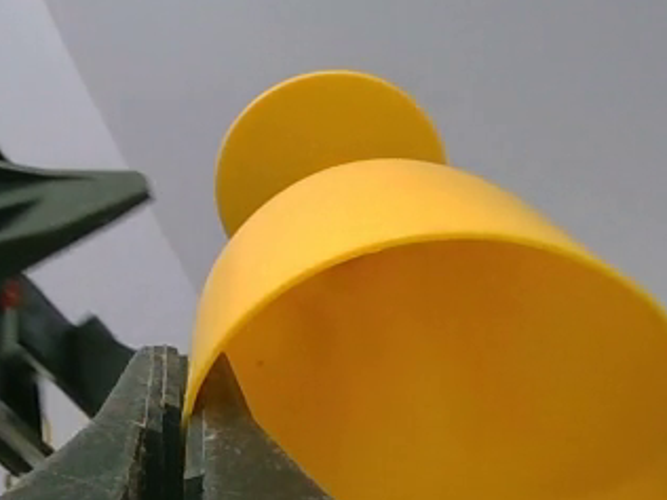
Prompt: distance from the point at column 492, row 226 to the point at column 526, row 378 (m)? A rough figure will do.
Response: 0.06 metres

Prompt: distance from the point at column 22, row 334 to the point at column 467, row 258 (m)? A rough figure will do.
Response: 0.20 metres

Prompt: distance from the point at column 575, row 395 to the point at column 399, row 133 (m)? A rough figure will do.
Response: 0.13 metres

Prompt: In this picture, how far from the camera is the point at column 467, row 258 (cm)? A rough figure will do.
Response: 18 centimetres

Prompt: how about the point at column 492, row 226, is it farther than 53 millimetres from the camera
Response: yes

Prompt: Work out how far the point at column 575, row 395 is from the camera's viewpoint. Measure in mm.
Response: 159 millimetres

